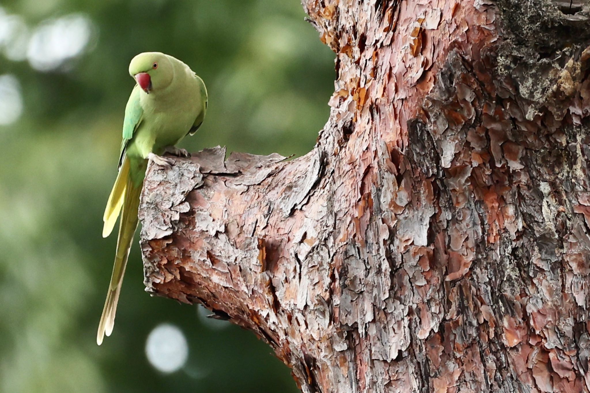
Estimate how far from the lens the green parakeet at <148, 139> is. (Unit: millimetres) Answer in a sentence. In camera coordinates, the green parakeet at <148, 139> has a depth of 1034 mm.
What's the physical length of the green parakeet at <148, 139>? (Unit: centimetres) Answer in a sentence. The maximum extent of the green parakeet at <148, 139> is roughly 36.0 cm.
